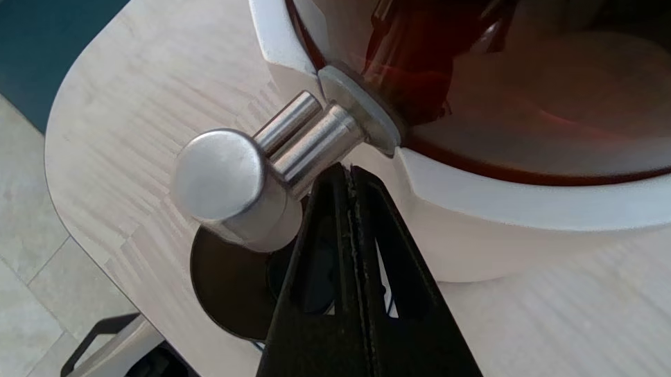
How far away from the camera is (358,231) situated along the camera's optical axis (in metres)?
0.100

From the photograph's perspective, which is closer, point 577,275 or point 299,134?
point 299,134

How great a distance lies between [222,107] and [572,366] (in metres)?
0.352

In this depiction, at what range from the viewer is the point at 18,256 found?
1.288 meters

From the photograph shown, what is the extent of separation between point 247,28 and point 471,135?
36.7cm

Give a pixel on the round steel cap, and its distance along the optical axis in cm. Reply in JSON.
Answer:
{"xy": [217, 173], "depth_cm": 11.2}

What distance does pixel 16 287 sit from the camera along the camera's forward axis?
1.263 metres

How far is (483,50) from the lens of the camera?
0.089m

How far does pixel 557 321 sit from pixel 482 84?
0.297m

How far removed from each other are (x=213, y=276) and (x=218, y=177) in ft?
0.364

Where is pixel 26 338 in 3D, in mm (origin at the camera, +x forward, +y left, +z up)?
(1218, 896, -435)

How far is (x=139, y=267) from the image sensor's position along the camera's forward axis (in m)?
0.384

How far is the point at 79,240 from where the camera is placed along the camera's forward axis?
0.398m

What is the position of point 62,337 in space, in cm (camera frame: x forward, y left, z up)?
(120.4, 77.9, -42.3)

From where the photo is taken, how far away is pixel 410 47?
3.80 inches

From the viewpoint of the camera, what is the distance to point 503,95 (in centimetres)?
9.7

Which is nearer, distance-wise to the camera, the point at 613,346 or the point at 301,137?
the point at 301,137

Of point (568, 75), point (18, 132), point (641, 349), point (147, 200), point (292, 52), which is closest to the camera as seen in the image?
point (568, 75)
